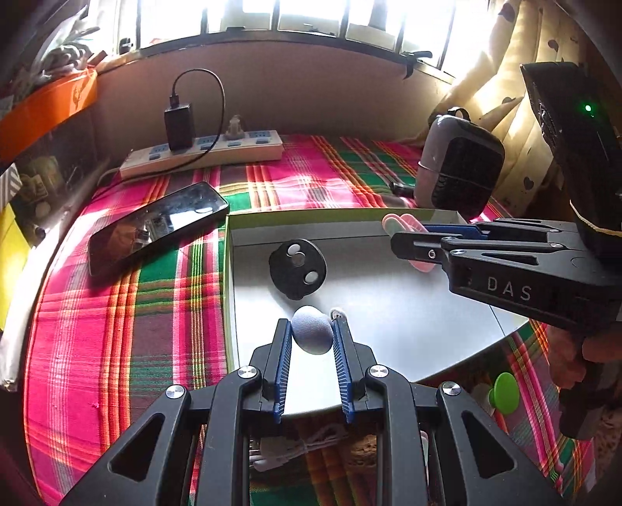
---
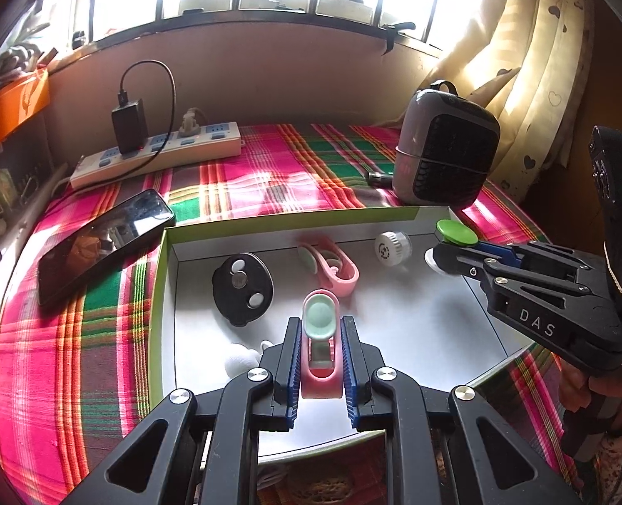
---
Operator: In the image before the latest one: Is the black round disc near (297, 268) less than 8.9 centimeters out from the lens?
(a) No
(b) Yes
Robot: a
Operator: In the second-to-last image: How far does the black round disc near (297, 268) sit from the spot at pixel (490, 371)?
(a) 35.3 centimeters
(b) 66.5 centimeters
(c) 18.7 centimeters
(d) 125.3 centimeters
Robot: c
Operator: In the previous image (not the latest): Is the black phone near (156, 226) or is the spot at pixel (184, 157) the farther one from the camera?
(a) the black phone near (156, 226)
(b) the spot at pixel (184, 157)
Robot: b
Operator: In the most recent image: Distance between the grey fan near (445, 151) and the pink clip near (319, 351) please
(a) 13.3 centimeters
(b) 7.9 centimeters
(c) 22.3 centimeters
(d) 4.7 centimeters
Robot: c
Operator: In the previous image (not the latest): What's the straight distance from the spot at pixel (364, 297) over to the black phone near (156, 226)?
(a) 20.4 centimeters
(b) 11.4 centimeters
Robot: a
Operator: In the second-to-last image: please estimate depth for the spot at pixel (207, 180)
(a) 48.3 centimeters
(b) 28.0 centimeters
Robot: b
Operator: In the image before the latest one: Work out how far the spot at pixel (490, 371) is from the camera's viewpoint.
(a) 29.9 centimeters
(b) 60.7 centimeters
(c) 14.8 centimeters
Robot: c
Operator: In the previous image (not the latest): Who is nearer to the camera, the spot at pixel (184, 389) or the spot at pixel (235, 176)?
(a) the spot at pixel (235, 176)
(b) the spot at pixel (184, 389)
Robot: b
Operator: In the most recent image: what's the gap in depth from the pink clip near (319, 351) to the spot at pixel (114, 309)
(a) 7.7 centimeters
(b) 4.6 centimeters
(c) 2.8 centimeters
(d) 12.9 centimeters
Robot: b
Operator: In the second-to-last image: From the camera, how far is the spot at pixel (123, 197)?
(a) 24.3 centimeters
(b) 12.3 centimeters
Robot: a
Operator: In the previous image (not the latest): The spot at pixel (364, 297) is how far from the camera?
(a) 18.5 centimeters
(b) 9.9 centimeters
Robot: a
